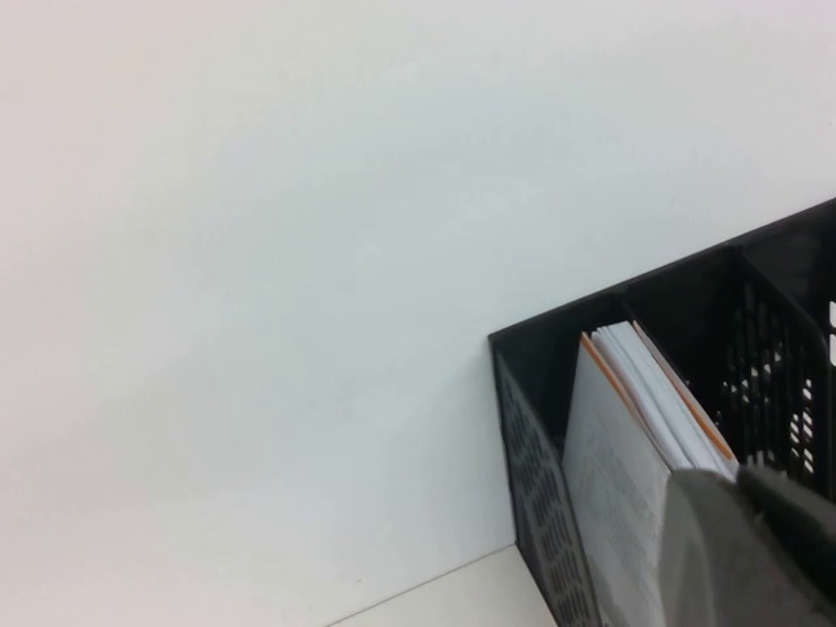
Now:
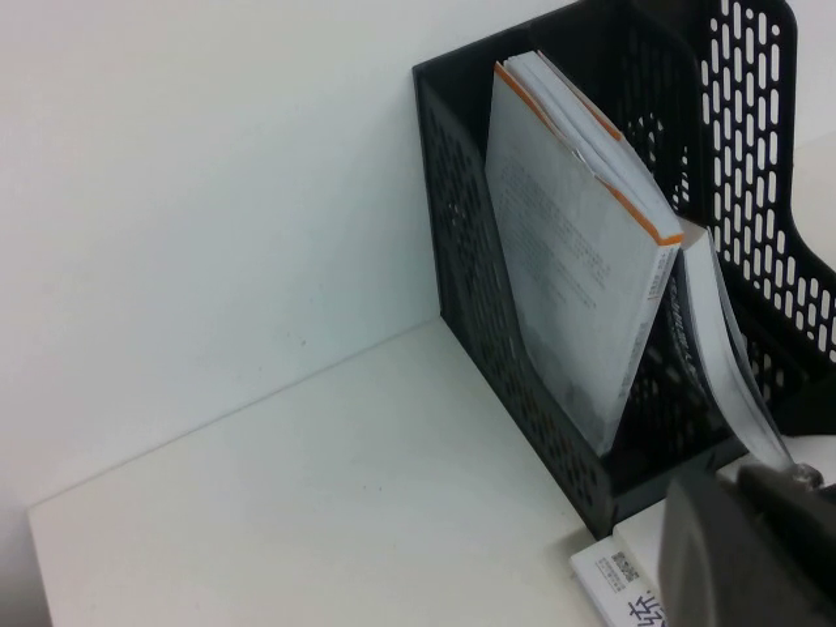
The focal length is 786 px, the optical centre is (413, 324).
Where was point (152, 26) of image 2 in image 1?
[205, 318]
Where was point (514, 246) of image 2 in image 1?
[599, 514]
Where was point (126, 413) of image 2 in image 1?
out of view
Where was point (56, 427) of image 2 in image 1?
out of view
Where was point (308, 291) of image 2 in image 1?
[367, 533]
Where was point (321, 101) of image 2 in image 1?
[388, 367]
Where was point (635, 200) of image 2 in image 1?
hidden
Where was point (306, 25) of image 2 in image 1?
[374, 303]
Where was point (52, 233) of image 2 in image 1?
[91, 503]
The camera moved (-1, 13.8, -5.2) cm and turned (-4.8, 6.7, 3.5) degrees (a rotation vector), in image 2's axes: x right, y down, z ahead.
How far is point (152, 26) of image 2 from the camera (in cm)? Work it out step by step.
Same point in image 1: (205, 318)
Lens distortion: small
Corrected for the turn = (205, 318) rotated by (4.8, -6.7, -3.5) degrees = (100, 267)
Parallax in y = 267 - 26 = 241 px
Pixels from centre = 267 - 324 = -57 px
Depth = (focal length × move down - pixels from centre × move ahead) / parallax = (786 × 13.8 - (-57) × (-5.2)) / 241 = (10846.8 - 296.4) / 241 = 10550.4 / 241 = 43.8 cm
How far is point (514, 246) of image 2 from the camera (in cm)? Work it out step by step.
Same point in image 1: (599, 514)
Lens distortion: small
Corrected for the turn = (599, 514) rotated by (4.8, -6.7, -3.5) degrees = (511, 434)
Parallax in y = 434 - 246 = 188 px
Pixels from centre = 434 - 324 = 110 px
Depth = (focal length × move down - pixels from centre × move ahead) / parallax = (786 × 13.8 - 110 × (-5.2)) / 188 = (10846.8 - (-572)) / 188 = 11418.8 / 188 = 60.7 cm
